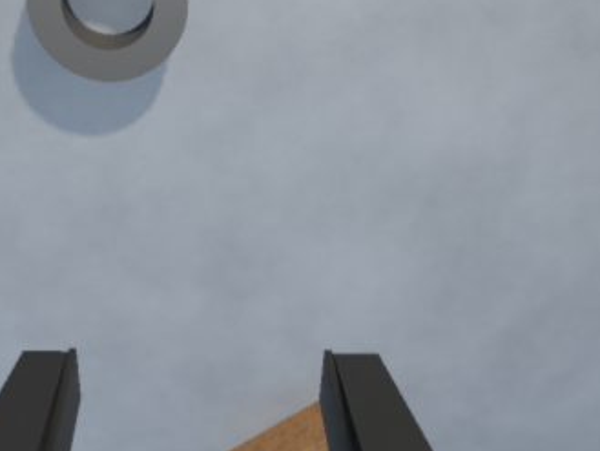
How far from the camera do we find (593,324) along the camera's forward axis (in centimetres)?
39.7

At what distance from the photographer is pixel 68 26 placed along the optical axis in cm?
26.2

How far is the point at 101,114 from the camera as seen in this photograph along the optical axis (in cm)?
30.0

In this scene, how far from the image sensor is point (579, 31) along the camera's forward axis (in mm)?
317

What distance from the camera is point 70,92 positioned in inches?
11.53

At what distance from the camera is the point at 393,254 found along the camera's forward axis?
35.7 cm
